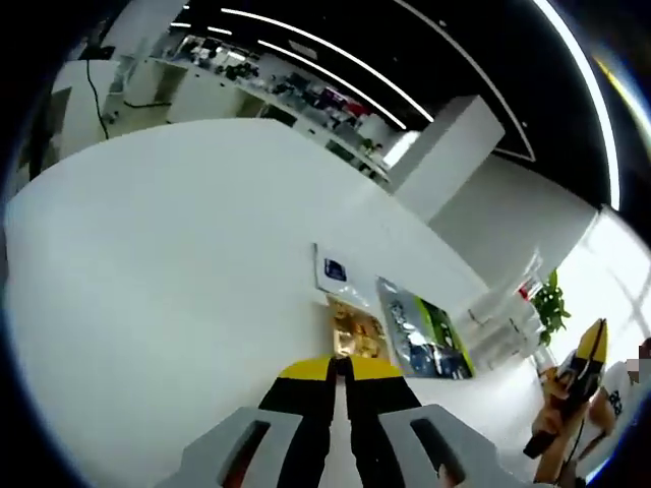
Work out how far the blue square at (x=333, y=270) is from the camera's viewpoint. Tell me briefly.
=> Estimated at 19.9 cm.
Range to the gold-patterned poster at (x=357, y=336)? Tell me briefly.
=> Estimated at 14.7 cm.
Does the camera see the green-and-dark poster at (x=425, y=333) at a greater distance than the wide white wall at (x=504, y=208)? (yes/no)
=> No
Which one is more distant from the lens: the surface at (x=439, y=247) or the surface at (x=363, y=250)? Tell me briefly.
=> The surface at (x=439, y=247) is further.
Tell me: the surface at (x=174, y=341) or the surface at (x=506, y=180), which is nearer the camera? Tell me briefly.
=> The surface at (x=174, y=341).
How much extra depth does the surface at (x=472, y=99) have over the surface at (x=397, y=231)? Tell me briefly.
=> Approximately 136.8 cm.
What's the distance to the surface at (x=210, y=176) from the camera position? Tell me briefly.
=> Estimated at 18.1 cm.
